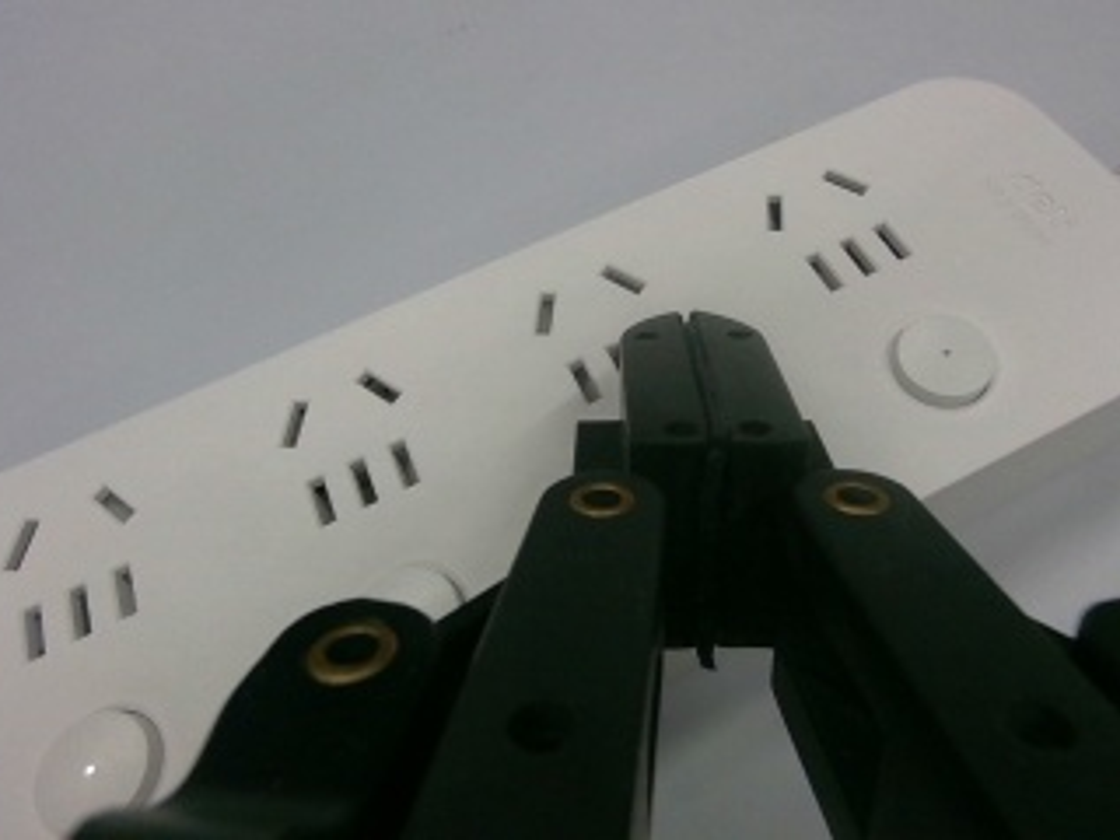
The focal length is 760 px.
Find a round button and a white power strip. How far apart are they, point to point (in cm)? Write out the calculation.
Round button: at (943, 362), depth ≈ 11.2 cm
White power strip: at (330, 404), depth ≈ 11.9 cm
Offset in the image plane ≈ 9.3 cm
Depth offset = 11.9 - 11.2 = 0.7 cm
Straight-line distance = √(offset in the image plane² + depth offset²) = √(9.3² + 0.7²) = 9.3 cm
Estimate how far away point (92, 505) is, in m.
0.114
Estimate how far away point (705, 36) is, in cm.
19.7
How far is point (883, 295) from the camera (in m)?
0.120
